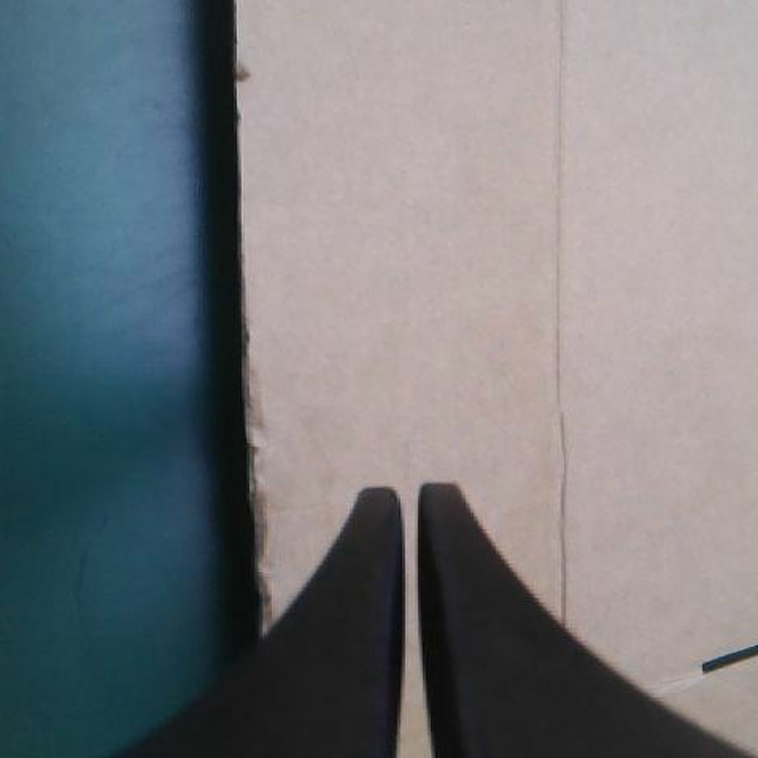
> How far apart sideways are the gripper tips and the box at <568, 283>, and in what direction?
right 4.8 cm
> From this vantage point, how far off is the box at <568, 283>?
about 23.3 cm
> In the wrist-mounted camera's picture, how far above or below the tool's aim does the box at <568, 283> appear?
up 0.4 cm
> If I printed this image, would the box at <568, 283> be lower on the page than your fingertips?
no
